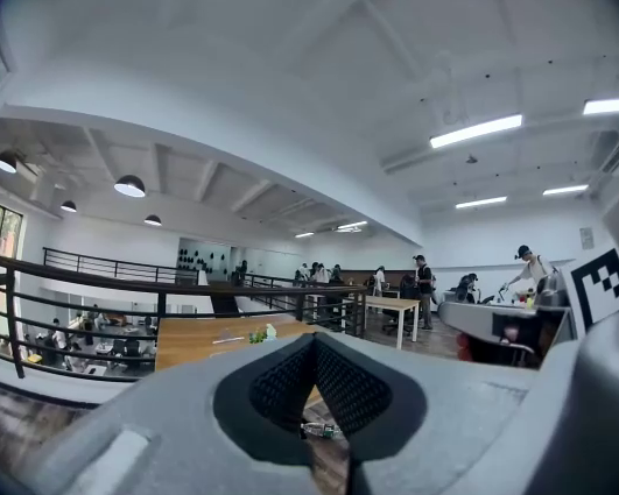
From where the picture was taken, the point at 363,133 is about 287 cm away.
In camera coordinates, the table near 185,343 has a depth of 75 cm.
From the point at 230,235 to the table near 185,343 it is 680 cm.
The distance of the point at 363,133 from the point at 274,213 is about 479 cm.
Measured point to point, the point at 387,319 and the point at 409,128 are 462 cm apart.
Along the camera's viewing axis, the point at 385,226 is 344 cm out.
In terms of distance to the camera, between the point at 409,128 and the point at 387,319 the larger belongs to the point at 387,319.
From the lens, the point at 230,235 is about 695 cm away.
